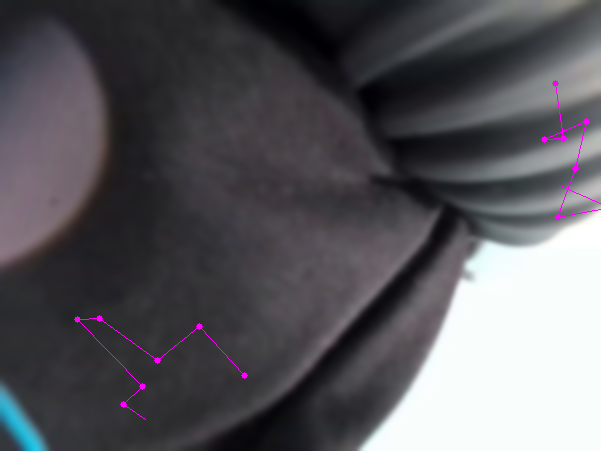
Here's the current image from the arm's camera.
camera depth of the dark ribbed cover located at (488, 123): 0.06 metres
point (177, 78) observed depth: 0.05 metres
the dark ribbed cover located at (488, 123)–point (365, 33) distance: 0.03 metres
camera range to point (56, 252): 0.05 metres
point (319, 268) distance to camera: 0.06 metres
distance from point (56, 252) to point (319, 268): 0.05 metres
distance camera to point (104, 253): 0.05 metres
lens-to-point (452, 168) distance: 0.06 metres
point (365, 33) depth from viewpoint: 0.05 metres
